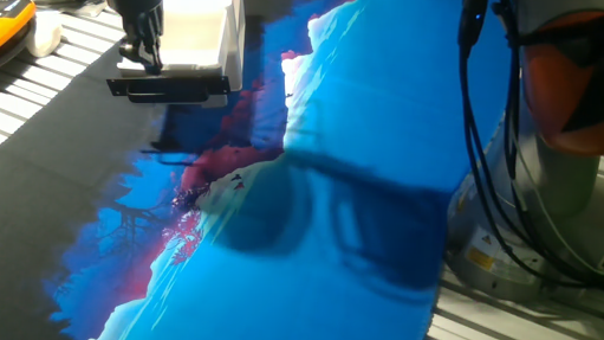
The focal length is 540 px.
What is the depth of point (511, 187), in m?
0.667
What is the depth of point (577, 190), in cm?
64.0
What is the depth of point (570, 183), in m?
0.641
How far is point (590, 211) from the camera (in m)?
0.644
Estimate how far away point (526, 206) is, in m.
0.658
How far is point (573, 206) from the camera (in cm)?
64.0
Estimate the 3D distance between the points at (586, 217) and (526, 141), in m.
0.112
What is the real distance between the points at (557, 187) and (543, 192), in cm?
1.6
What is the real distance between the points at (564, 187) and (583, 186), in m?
0.021
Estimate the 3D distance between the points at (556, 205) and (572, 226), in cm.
3.8
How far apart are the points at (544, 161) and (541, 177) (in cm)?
1.9
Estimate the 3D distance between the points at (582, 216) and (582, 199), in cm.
2.1
